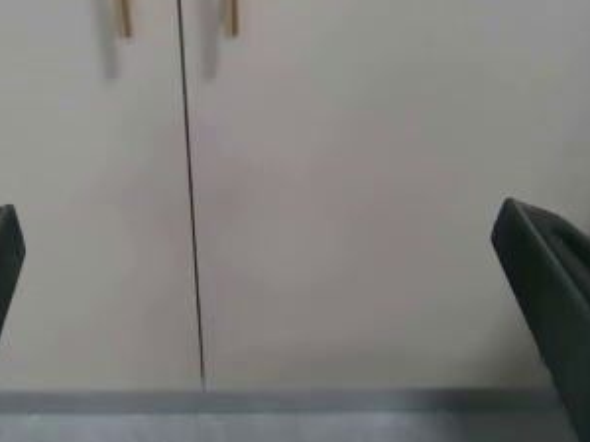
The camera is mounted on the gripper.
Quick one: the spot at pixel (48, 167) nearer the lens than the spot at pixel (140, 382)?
yes
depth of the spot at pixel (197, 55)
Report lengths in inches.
20.7
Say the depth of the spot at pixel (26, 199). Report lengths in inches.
23.0
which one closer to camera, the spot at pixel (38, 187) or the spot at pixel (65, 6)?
spot at pixel (65, 6)
